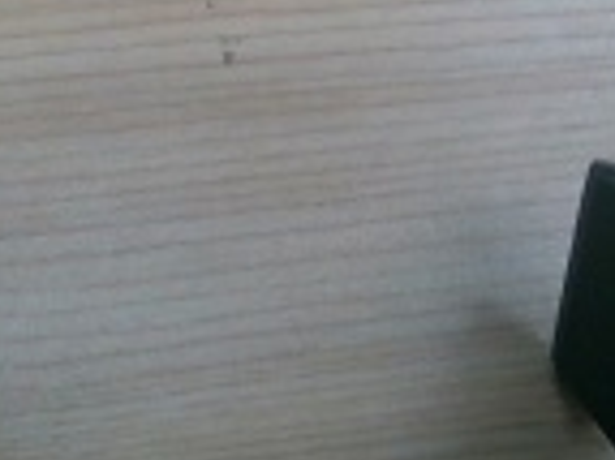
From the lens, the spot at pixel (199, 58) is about 119 mm away.
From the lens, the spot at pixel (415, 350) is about 108 mm away.
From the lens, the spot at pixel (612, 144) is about 124 mm away.
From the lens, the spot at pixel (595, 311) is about 92 mm away.
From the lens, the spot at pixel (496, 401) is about 107 mm away.
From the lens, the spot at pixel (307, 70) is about 121 mm away.
